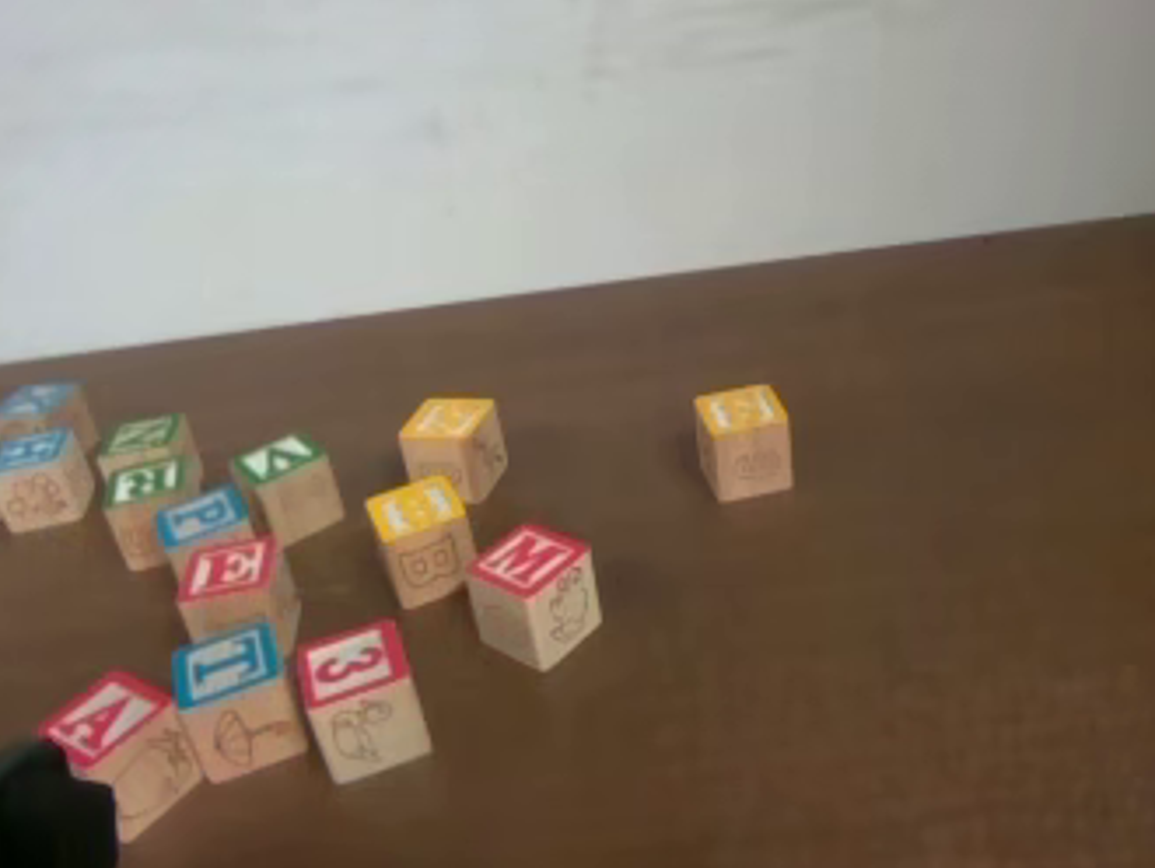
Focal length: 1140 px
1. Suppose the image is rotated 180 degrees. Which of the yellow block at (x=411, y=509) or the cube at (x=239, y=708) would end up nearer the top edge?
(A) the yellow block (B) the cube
B
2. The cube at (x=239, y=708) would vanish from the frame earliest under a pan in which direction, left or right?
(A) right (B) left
A
